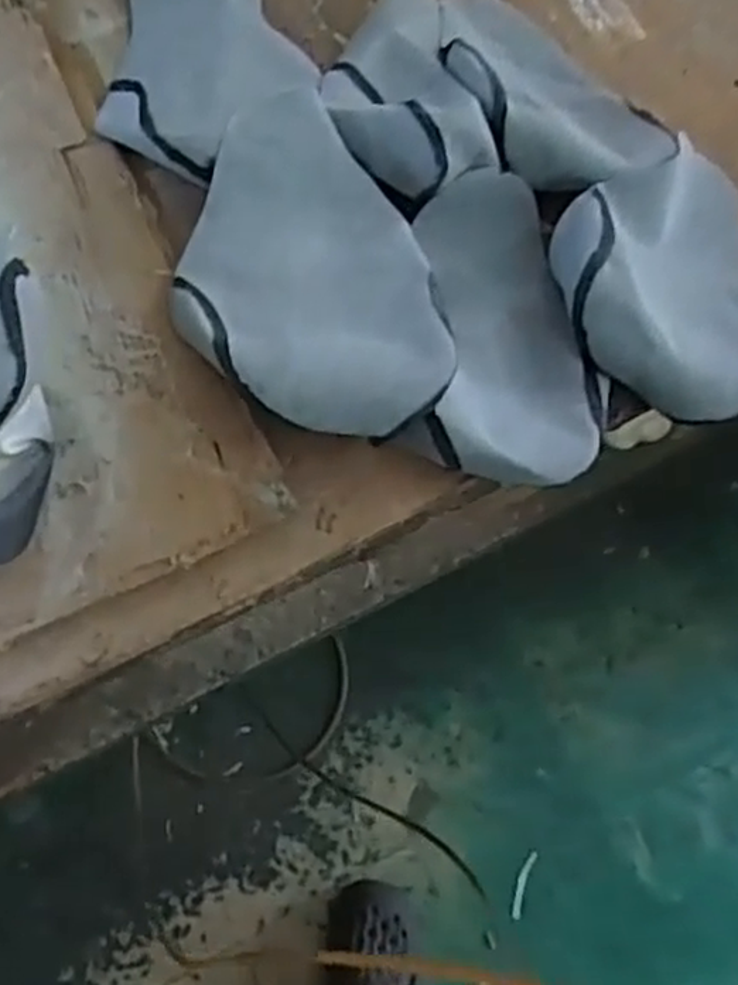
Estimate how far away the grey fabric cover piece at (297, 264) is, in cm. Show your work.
Endpoints: (228, 124), (425, 407)
Physical size ≈ 26.1 cm
Apparent size = √((425 - 228)² + (407 - 124)²) = 345 px
Focal length ≈ 960 px
Depth = focal length · physical size / apparent size = 960 · 26.1 / 345 = 72.6 cm
